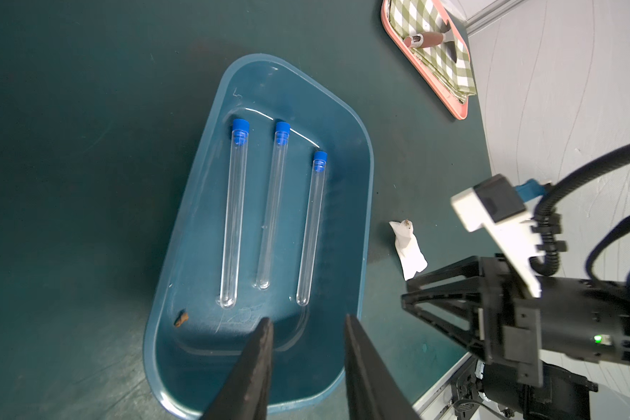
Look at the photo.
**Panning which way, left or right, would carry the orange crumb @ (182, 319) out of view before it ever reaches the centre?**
Right

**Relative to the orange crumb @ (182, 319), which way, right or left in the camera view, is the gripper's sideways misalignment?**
Right

